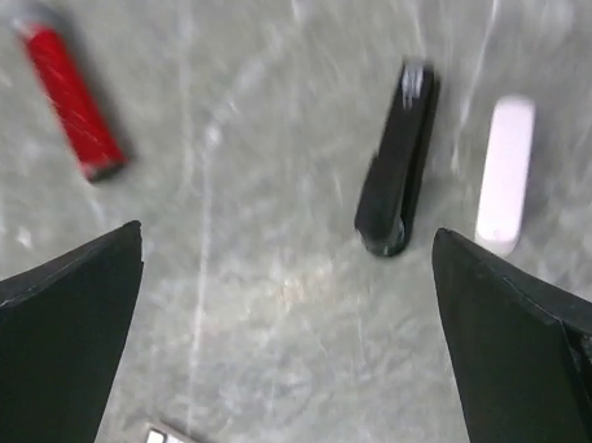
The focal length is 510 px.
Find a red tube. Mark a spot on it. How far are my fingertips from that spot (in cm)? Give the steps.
Where the fingertips would meet: at (285, 239), depth ≈ 14.9 cm
Red tube: at (93, 145), depth ≈ 47.3 cm
Forward = object depth - fingertip depth = 47.3 - 14.9 = 32.4 cm
Right of the fingertips ≈ -19.0 cm
Down from the fingertips ≈ -4.7 cm
Straight-line distance = √(forward² + right² + down²) = √(32.4² + (-19.0)² + (-4.7)²) = 37.9 cm
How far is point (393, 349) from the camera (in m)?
0.385
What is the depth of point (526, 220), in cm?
37.3
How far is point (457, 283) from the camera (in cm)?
12.5
